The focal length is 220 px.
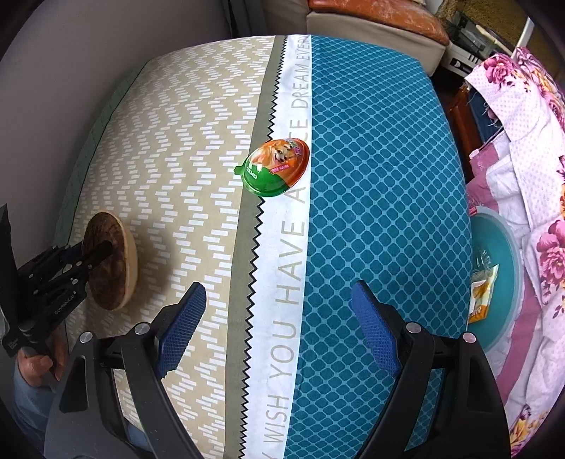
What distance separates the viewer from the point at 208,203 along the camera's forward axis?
0.197 meters

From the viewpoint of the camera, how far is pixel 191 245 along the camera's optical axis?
189mm

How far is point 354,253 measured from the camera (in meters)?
0.175

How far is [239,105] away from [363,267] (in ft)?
0.722

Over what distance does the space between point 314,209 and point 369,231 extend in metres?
0.052

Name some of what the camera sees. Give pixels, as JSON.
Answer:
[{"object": "teal basin", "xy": [509, 247]}, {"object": "yellow wrapper", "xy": [482, 293]}, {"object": "pink floral quilt", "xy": [530, 141]}]

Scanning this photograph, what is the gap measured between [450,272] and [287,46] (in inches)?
14.58

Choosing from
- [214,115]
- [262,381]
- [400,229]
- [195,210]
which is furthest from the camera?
[214,115]

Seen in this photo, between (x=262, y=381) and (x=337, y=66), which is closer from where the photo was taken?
(x=262, y=381)

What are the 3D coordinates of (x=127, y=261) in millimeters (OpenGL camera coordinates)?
(-132, -29, -155)

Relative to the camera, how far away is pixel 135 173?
219 millimetres

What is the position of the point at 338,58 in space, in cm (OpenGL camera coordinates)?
(8.8, 24.7, -23.7)

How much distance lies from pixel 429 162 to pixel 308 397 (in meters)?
0.264

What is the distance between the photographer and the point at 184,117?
9.08 inches

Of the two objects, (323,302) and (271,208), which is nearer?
(323,302)

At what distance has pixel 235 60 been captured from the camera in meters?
0.252

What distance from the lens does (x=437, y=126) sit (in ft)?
0.637

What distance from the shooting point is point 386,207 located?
181 mm
